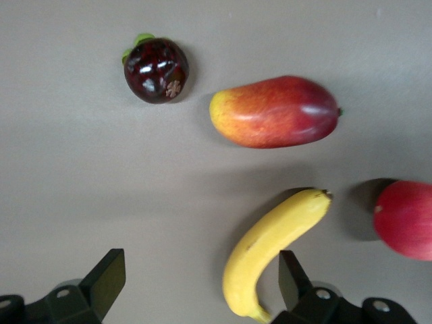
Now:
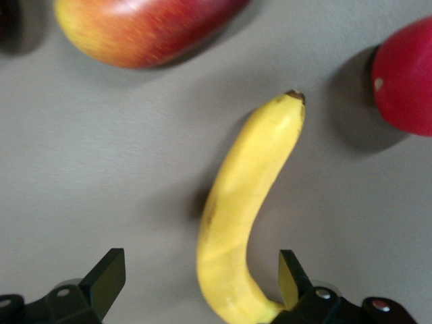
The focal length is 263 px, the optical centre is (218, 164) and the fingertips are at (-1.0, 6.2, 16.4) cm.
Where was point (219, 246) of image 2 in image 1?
[247, 264]
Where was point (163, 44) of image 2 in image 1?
[262, 143]
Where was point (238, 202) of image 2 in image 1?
[268, 244]
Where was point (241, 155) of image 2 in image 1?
[281, 219]
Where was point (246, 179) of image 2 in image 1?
[279, 233]
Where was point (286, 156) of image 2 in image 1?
[307, 229]
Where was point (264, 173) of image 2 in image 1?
[290, 234]
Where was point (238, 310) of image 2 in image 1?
[240, 303]
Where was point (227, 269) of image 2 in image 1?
[245, 279]
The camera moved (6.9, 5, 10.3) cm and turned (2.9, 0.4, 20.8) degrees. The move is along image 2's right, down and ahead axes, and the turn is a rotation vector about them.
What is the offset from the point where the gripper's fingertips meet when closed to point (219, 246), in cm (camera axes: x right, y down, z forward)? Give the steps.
Match in image 1: (247, 264)
Lens distortion: small
Without the rotation = (247, 264) rotated by (-2.9, -0.4, -20.8) degrees = (282, 262)
Disparity in x = 282 - 219 = 63 px
Pixels from centre = 282 - 218 = 64 px
Depth = (focal length * move right - pixels from centre * move ahead) / disparity = (263 * 6.9 - 64 * 10.3) / 63 = (1814.7 - 659.2) / 63 = 1155.5 / 63 = 18.3 cm
Right of the camera = (x - centre x) * depth / focal length = (219 - 218) * 18.3 / 263 = 0.1 cm
Down from the camera = (y - centre y) * depth / focal length = (246 - 164) * 18.3 / 263 = 5.7 cm
Offset = (right, down, depth) - fingertips = (0.1, 5.7, 18.3) - (-1.0, 6.2, 16.4) = (1.1, -0.5, 1.9) cm
Between the fingers? no
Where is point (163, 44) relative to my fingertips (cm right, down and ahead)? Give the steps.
Match in image 1: (262, 143)
Lens distortion: small
Without the rotation = (262, 143) rotated by (-2.9, -0.4, -20.8) degrees = (252, 142)
Disparity in y = 142 - 44 = 98 px
Pixels from centre = 142 - 164 = -22 px
Depth = (focal length * move down - pixels from centre * move ahead) / disparity = (263 * 5 - (-22) * 10.3) / 98 = (1315 - (-226.6)) / 98 = 1541.6 / 98 = 15.7 cm
Right of the camera = (x - centre x) * depth / focal length = (163 - 218) * 15.7 / 263 = -3.3 cm
Down from the camera = (y - centre y) * depth / focal length = (44 - 164) * 15.7 / 263 = -7.2 cm
Offset = (right, down, depth) - fingertips = (-3.3, -7.2, 15.7) - (-1.0, 6.2, 16.4) = (-2.3, -13.4, -0.7) cm
Between the fingers? no
